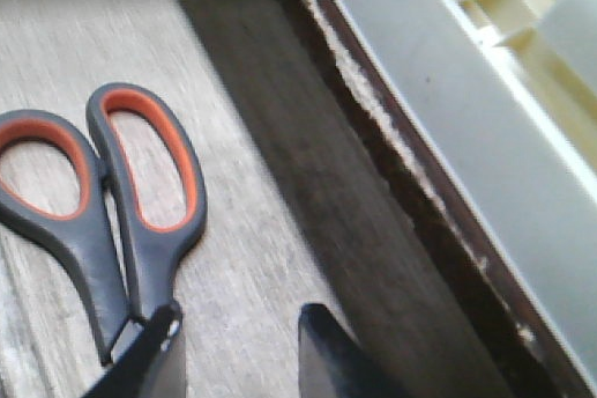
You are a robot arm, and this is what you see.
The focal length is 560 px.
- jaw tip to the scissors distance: 9.7 cm
